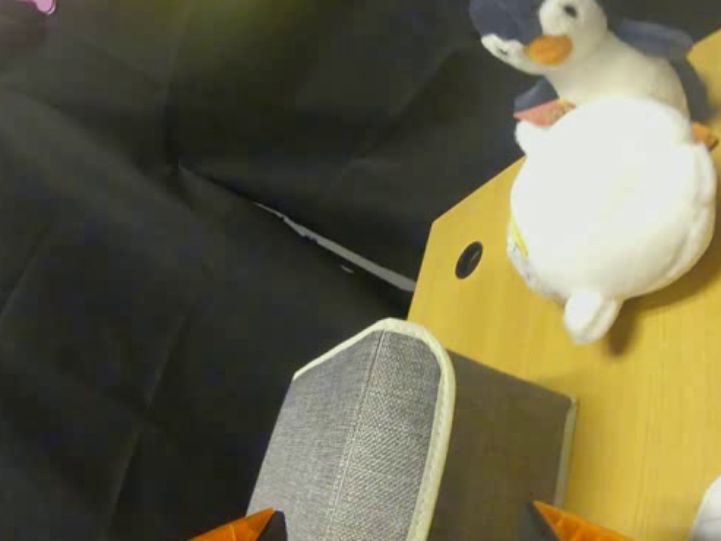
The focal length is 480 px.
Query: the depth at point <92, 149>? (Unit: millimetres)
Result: 1028 millimetres, roughly.
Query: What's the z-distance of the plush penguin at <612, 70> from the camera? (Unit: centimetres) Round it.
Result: I'd say 32 centimetres.
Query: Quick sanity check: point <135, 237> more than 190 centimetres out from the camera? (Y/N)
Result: N.
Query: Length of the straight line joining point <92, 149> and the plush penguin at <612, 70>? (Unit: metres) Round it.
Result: roughly 1.13 metres
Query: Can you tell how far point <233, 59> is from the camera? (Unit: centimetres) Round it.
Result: It's about 71 centimetres away.
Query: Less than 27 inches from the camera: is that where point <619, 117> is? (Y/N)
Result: Y.
